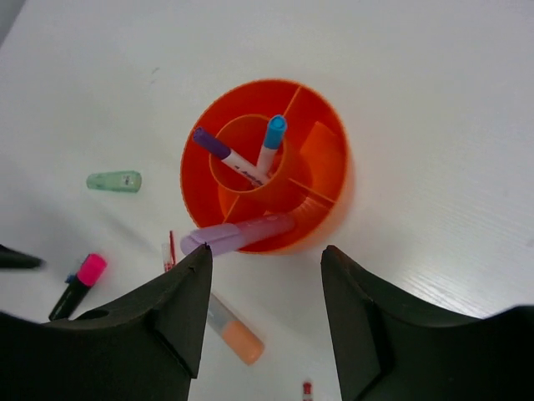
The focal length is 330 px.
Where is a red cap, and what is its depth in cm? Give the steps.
Location: (95, 263)
Edges: (82, 282), (100, 255)
Size in the image = sqrt((100 - 82)^2 + (282 - 255)^2) = 32 px
Physical size: about 3.8 cm
Depth = focal length * physical size / size in the image = 330 * 3.8 / 32 = 39.2 cm
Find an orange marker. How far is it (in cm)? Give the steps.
Location: (236, 334)
Edges: (223, 337), (239, 321)
Size in the image = sqrt((239 - 223)^2 + (337 - 321)^2) = 23 px
Physical size: about 2.3 cm
Depth = focal length * physical size / size in the image = 330 * 2.3 / 23 = 33.0 cm
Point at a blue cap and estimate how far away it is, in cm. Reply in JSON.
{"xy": [277, 127], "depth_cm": 21.9}
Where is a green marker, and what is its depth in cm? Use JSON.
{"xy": [119, 181], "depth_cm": 41.9}
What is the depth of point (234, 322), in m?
0.339
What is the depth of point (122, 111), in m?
0.457
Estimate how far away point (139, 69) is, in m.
0.460
